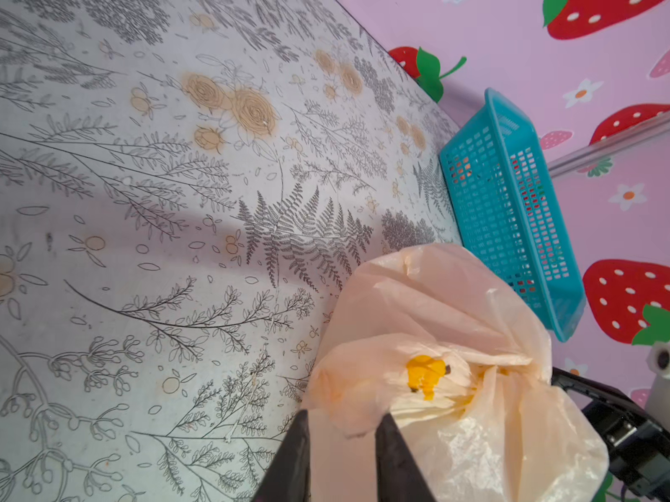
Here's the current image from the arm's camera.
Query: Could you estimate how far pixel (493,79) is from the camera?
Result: approximately 54 cm
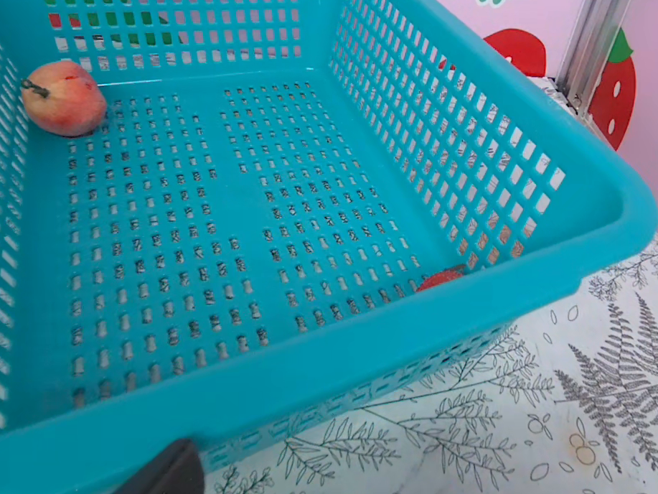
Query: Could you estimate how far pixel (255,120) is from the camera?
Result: approximately 36 cm
